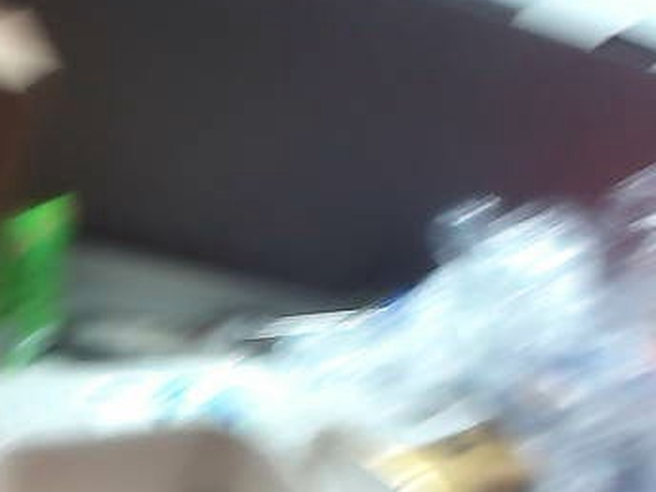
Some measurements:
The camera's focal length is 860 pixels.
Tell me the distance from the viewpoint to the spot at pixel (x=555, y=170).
About 81.1 cm.
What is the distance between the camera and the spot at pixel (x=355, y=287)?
Depth: 81.8 cm.
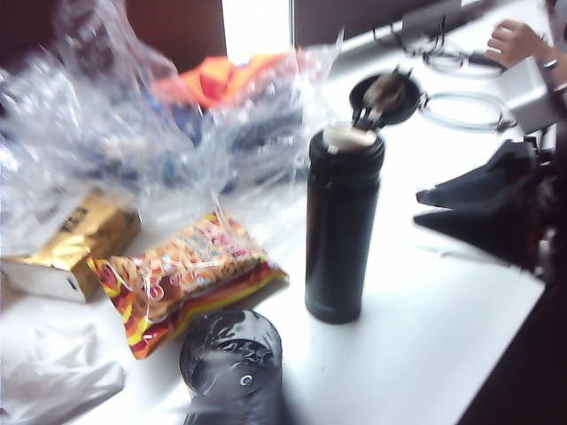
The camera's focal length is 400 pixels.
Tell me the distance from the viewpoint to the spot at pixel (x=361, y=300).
About 45.4 cm.
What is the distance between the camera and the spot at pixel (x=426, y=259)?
Depth: 50.2 cm.
